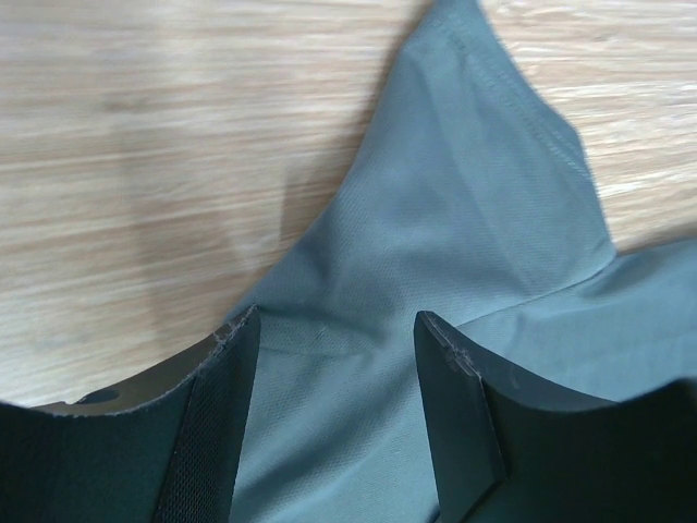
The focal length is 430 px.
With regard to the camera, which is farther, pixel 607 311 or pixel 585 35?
pixel 607 311

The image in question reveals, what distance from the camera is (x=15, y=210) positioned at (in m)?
0.122

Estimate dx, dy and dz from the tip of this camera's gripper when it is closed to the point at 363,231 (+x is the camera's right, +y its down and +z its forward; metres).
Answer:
(0.009, -0.031, 0.014)

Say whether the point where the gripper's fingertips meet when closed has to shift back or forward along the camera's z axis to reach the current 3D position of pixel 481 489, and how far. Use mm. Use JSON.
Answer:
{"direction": "back", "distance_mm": 68}

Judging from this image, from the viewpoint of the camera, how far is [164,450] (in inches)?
2.73

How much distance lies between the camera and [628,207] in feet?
0.795

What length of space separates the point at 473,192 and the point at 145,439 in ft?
0.544

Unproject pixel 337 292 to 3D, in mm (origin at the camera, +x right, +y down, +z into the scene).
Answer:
(-5, 11, 165)

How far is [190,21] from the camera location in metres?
0.133

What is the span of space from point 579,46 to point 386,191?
131 mm

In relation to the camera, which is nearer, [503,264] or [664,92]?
[503,264]

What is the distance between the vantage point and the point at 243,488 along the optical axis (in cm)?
16.6

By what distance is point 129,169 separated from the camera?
5.23 inches

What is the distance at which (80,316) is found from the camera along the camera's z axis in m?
0.134

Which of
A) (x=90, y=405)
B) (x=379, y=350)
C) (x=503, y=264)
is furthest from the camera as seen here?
(x=503, y=264)

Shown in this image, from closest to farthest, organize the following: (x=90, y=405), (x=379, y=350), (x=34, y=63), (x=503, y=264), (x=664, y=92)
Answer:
(x=90, y=405) < (x=34, y=63) < (x=379, y=350) < (x=503, y=264) < (x=664, y=92)

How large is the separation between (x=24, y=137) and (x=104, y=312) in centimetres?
5.6

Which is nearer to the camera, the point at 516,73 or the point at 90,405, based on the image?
the point at 90,405

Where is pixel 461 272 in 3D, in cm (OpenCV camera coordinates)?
(5.0, 0.4, 19.1)

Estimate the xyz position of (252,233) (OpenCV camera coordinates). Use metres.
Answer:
(-0.035, -0.011, 0.153)

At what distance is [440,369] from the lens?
11.1cm

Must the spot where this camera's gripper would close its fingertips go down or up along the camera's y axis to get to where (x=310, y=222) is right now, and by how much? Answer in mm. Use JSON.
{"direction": "up", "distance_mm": 34}

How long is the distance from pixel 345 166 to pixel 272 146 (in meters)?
0.029

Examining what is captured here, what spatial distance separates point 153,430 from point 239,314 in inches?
3.50

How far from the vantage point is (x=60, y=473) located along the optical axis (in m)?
0.049

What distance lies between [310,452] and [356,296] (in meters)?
0.067

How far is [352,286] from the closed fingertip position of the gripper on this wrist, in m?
0.020
